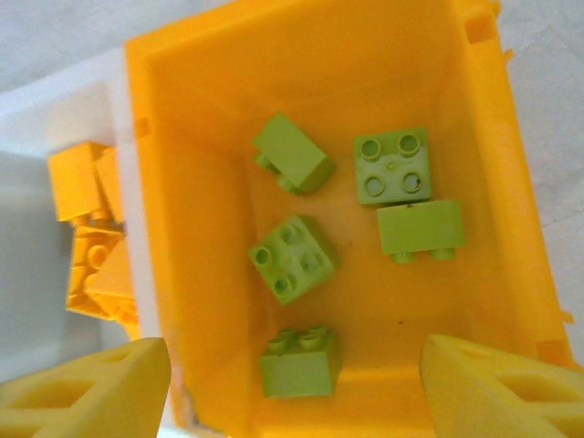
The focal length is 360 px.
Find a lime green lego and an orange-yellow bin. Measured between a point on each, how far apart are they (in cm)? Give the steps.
Lime green lego: at (288, 154), depth ≈ 16.0 cm
Orange-yellow bin: at (351, 67), depth ≈ 15.4 cm
Gap in the image plane ≈ 4.6 cm
Depth gap = 16.0 - 15.4 = 0.6 cm
Straight-line distance = sqrt(gap in the image plane^2 + depth gap^2) = sqrt(4.6^2 + 0.6^2) = 4.6 cm
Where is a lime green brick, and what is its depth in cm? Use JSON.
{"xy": [298, 364], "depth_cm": 15.5}
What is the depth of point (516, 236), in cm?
9.5
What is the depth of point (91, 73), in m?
0.14
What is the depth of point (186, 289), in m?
0.13
